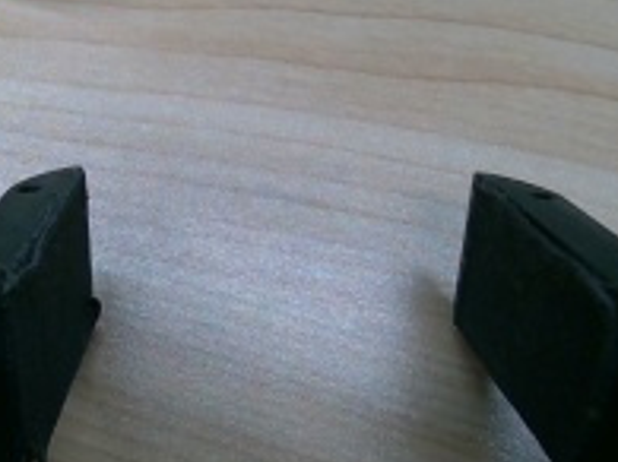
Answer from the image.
The camera is separated from the spot at pixel (429, 435) by 102 mm.
For the spot at pixel (188, 64) versus the spot at pixel (17, 283), the deeper object is the spot at pixel (188, 64).
Between the spot at pixel (534, 39) and the spot at pixel (118, 302), the lens is nearest to the spot at pixel (118, 302).
The estimated depth of the spot at pixel (103, 191) from the camera is 113 mm.
